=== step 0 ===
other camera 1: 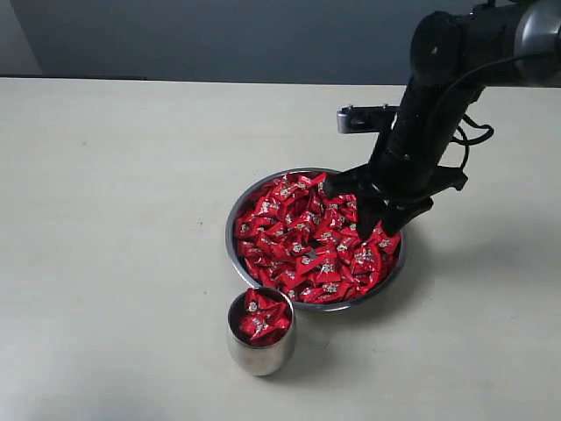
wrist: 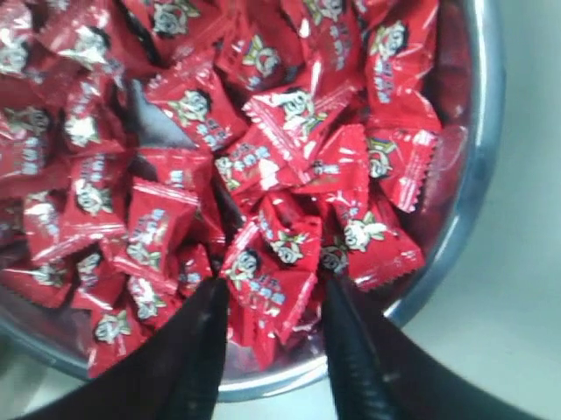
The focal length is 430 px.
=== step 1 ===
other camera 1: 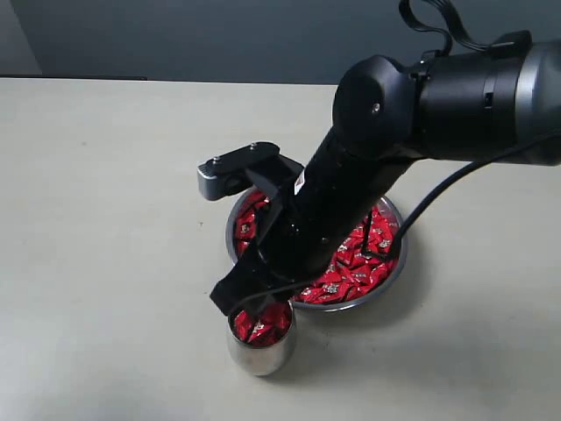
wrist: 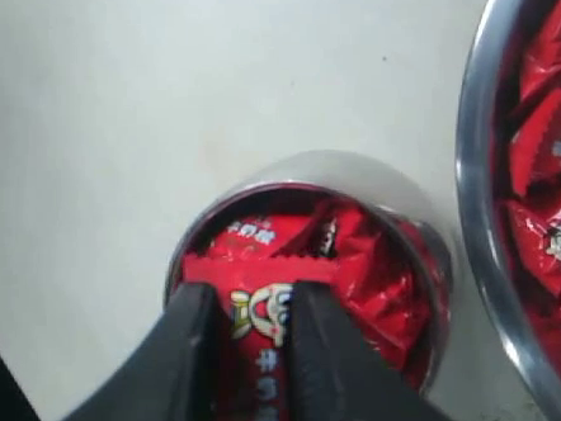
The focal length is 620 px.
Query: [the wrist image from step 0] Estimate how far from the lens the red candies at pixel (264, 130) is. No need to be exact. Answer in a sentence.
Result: The photo places the red candies at pixel (264, 130) at a depth of 16 cm.
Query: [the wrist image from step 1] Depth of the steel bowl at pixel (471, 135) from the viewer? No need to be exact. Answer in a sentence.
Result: In camera coordinates, the steel bowl at pixel (471, 135) has a depth of 17 cm.
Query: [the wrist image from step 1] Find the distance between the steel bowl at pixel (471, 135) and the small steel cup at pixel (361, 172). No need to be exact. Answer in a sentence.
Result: Between the steel bowl at pixel (471, 135) and the small steel cup at pixel (361, 172), the distance is 5 cm.
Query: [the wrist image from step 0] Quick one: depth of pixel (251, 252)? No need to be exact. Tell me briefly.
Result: Along the camera's viewing axis, pixel (251, 252) is 16 cm out.
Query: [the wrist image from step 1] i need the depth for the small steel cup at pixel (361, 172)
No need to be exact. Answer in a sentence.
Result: The camera is separated from the small steel cup at pixel (361, 172) by 21 cm.
